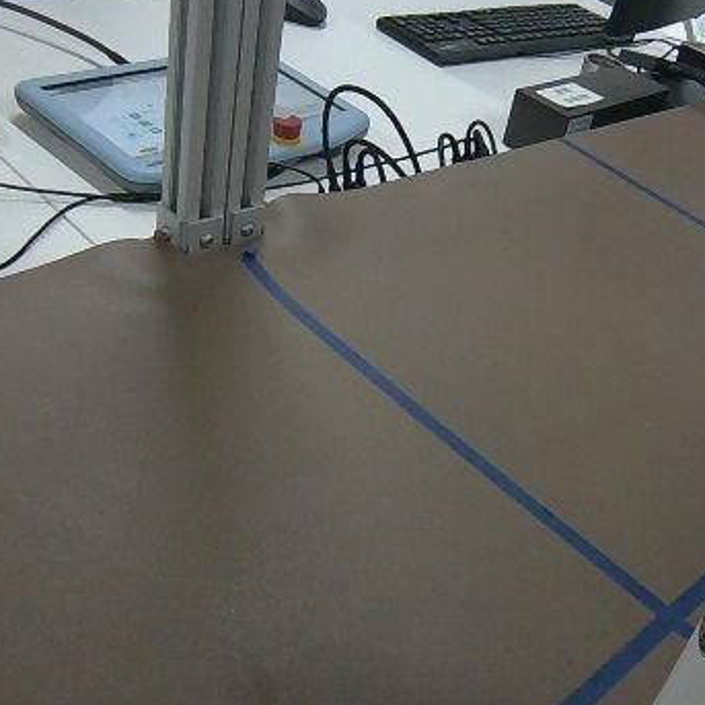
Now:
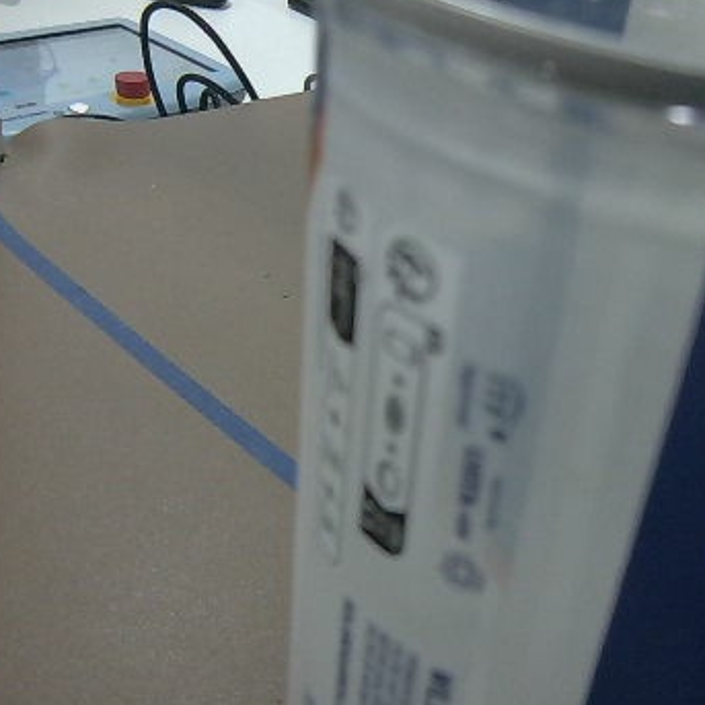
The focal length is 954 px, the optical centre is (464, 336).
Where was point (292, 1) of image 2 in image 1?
[382, 23]
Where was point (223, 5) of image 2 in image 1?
[320, 24]
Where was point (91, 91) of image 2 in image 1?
hidden
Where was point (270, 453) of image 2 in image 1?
[523, 496]
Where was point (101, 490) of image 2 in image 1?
[427, 519]
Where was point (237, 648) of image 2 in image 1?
[543, 632]
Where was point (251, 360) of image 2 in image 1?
[491, 421]
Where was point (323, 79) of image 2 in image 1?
moved
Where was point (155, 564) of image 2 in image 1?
[477, 573]
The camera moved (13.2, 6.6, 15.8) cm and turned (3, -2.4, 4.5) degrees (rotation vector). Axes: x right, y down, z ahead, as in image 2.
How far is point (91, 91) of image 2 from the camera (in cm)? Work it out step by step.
In image 1: hidden, so can't triangulate
Depth ≈ 82.2 cm
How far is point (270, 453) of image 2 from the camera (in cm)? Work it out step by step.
In image 1: (523, 496)
Lens distortion: small
Corrected for the turn = (523, 496) rotated by (-3, 2.4, -4.5) degrees = (579, 542)
Disparity in x = 579 - 270 = 309 px
Pixels from centre = 579 - 464 = 115 px
Depth = (focal length * move right - pixels from centre * move ahead) / disparity = (954 * 13.2 - 115 * 15.8) / 309 = (12592.8 - 1817) / 309 = 10775.8 / 309 = 34.9 cm
